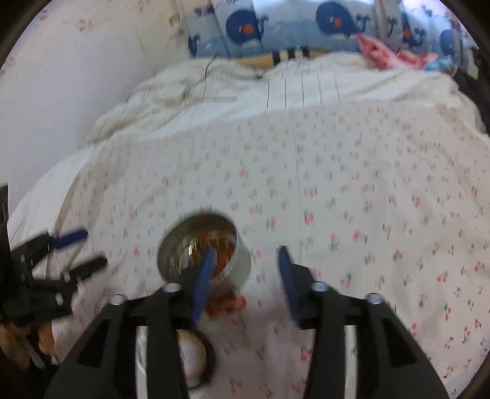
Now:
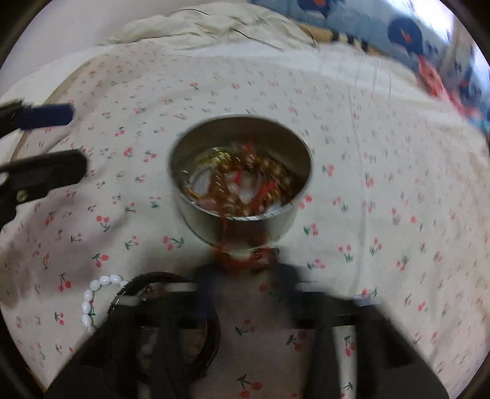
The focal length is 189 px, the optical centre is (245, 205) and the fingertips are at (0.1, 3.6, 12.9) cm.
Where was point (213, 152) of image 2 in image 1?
[188, 242]
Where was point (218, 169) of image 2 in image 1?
[192, 255]
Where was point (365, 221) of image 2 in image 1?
[302, 259]
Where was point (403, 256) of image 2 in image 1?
[346, 274]
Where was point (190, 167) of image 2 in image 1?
[176, 257]
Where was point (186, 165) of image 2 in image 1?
[172, 257]
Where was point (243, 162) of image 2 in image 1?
[205, 244]
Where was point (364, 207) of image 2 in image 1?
[302, 247]
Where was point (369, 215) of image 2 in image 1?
[307, 252]
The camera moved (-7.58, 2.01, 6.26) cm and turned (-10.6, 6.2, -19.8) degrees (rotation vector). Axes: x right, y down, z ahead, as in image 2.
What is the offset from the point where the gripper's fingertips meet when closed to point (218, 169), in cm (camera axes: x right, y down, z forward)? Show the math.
Match in image 1: (192, 255)
Lens distortion: too large to triangulate
Depth ≈ 15.3 cm
Right of the camera = (x - centre x) * depth / focal length = (218 - 245) * 15.3 / 189 = -2.2 cm
Down from the camera = (y - centre y) * depth / focal length = (169 - 205) * 15.3 / 189 = -2.9 cm
From the fingertips = (right, down, depth) - fingertips = (-2.2, -2.9, 15.3) - (0.1, 3.6, 12.9) = (-2.3, -6.5, 2.4) cm
Between the fingers? no
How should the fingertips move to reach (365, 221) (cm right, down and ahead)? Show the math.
Match in image 1: (302, 259)
Lens distortion: too large to triangulate
Depth ≈ 13.5 cm
Right of the camera ≈ 10.0 cm
Down from the camera ≈ 1.3 cm
From the fingertips = (right, down, depth) - fingertips = (10.0, 1.3, 13.5) - (0.1, 3.6, 12.9) = (9.9, -2.3, 0.6) cm
Between the fingers? no
